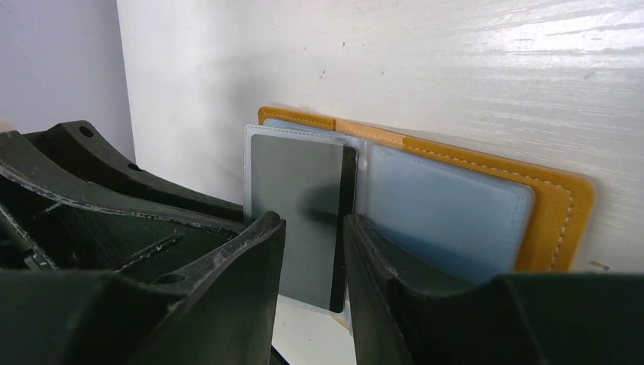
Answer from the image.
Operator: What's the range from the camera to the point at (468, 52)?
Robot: 103 mm
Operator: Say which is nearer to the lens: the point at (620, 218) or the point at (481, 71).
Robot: the point at (620, 218)
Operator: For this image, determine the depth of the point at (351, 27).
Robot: 138 mm
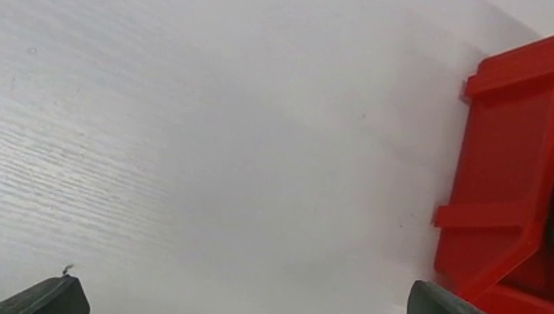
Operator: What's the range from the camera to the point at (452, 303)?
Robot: 117 mm
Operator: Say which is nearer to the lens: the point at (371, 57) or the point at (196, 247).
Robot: the point at (196, 247)
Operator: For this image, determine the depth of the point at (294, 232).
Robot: 325 mm
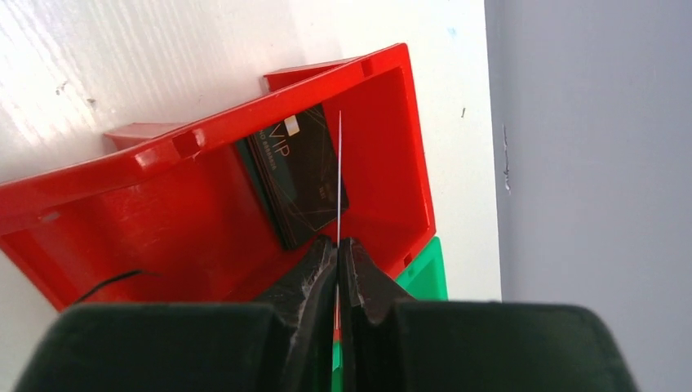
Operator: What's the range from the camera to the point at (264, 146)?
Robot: 203 mm
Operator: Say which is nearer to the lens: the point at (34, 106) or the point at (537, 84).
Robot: the point at (34, 106)
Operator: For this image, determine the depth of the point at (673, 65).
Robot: 337 mm
